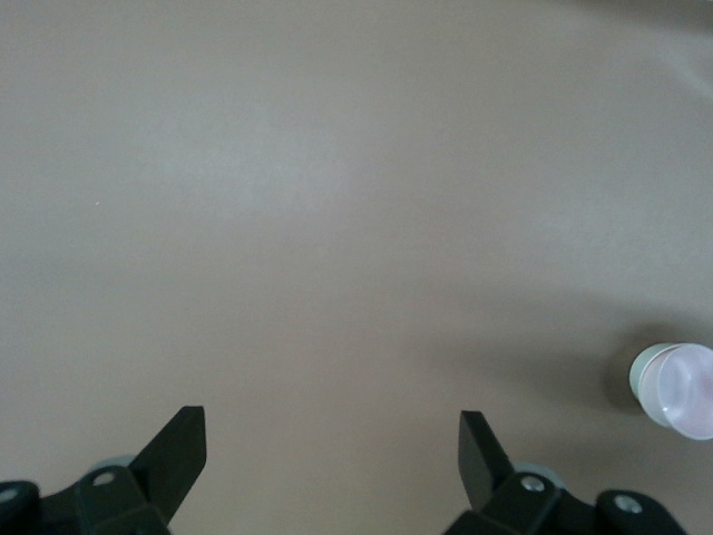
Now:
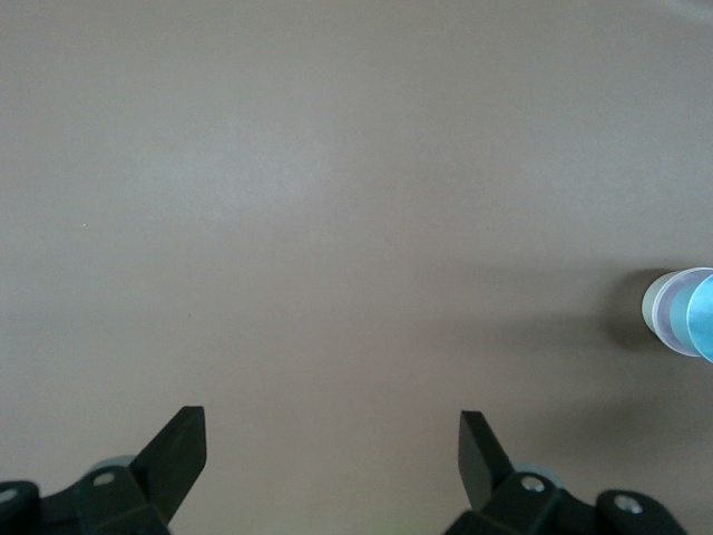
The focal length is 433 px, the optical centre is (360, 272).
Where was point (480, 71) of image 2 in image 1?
[510, 119]
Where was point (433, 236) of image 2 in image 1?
[439, 271]
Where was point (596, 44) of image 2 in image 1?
[625, 111]
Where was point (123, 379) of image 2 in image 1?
[109, 361]
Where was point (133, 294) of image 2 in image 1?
[133, 280]
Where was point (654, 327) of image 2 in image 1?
[637, 390]
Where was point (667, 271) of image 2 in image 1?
[659, 341]
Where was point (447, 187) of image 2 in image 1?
[459, 225]
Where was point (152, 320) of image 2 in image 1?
[148, 308]
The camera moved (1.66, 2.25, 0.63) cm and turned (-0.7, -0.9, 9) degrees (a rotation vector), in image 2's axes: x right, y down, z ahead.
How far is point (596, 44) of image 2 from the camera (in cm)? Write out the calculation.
Match in image 1: (625, 111)
Lens distortion: small
Without the rotation = (625, 111) rotated by (0.7, 0.9, -9) degrees = (606, 63)
Shift in y = 63 - 44 = 19 px
Pixels from centre = 63 - 272 = -209 px
Depth = (focal length * move down - pixels from centre * move ahead) / shift = (433 * 2.25 - (-209) * 0.63) / 19 = (974.25 - (-131.67)) / 19 = 1105.92 / 19 = 58.2 cm
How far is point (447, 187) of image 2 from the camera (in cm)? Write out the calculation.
Match in image 1: (459, 225)
Lens distortion: small
Without the rotation = (459, 225) rotated by (0.7, 0.9, -9) degrees = (457, 204)
Shift in y = 204 - 187 = 17 px
Pixels from centre = 204 - 272 = -68 px
Depth = (focal length * move down - pixels from centre * move ahead) / shift = (433 * 2.25 - (-68) * 0.63) / 17 = (974.25 - (-42.84)) / 17 = 1017.09 / 17 = 59.8 cm
